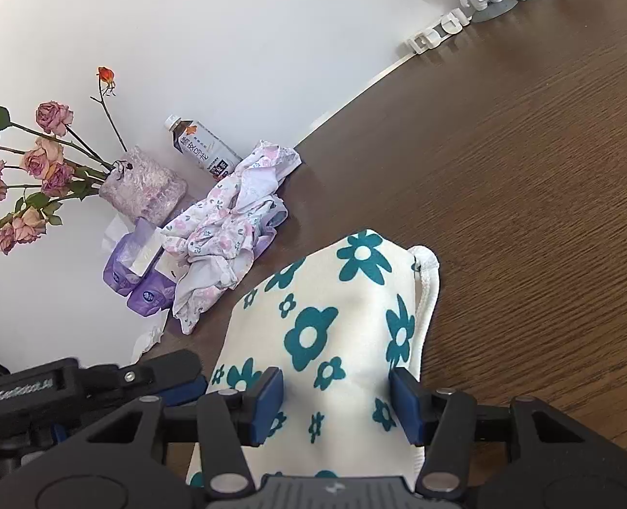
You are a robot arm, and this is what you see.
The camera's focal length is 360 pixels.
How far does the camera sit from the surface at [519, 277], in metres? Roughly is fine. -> 0.15 metres or so.
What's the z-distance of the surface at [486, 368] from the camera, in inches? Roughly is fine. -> Depth: 6 inches.
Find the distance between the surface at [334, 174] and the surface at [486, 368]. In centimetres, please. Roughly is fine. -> It's about 31 centimetres.
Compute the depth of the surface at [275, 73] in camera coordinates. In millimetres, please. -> Close to 569 millimetres.
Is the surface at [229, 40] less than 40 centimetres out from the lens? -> no
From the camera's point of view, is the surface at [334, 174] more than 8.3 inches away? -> yes
